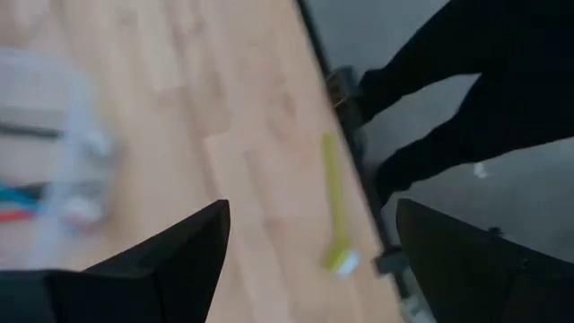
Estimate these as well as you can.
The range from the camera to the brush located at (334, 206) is 41.8 cm.
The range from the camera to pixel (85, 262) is 34.4 cm.
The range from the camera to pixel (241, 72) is 43.0 cm.
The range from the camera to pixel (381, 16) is 147.8 cm.
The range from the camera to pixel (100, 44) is 39.6 cm.
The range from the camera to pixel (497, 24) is 59.4 cm.
